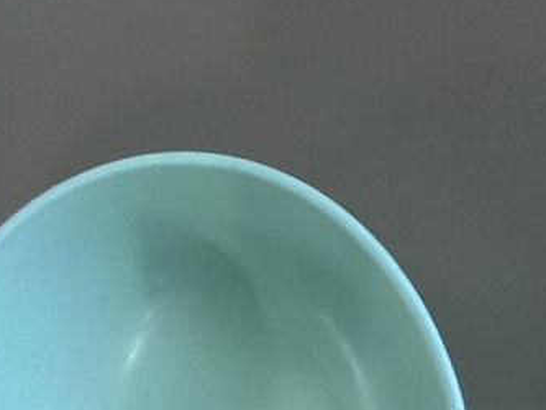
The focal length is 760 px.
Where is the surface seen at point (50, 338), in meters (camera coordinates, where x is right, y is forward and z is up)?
(-0.056, 0.202, -0.034)

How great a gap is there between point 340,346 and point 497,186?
0.059m

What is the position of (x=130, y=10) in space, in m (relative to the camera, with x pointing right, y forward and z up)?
(-0.045, 0.245, 0.062)

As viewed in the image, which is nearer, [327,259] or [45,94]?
[327,259]

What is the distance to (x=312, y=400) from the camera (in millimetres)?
202

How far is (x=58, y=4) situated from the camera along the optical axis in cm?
25.6

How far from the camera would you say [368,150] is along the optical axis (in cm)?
20.9

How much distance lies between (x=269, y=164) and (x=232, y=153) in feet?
0.042

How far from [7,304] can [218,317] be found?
0.172 ft

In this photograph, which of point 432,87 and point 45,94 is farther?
point 45,94

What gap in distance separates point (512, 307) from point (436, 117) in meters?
0.054

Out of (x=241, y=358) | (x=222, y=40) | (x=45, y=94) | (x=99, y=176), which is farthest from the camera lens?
(x=45, y=94)

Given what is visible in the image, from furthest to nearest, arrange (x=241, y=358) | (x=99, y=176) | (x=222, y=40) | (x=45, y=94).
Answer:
1. (x=45, y=94)
2. (x=222, y=40)
3. (x=241, y=358)
4. (x=99, y=176)

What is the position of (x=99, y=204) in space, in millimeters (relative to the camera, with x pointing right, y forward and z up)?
(-42, 190, 0)

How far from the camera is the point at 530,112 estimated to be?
191 millimetres

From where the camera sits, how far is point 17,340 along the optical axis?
199mm

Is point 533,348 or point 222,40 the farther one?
point 222,40

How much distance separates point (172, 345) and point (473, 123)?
0.100 m

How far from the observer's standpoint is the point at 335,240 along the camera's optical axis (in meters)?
0.193

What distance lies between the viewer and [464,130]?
0.198 meters

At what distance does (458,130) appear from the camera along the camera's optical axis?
0.652 ft

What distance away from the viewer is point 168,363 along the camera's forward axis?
211mm

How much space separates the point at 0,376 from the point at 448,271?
116mm
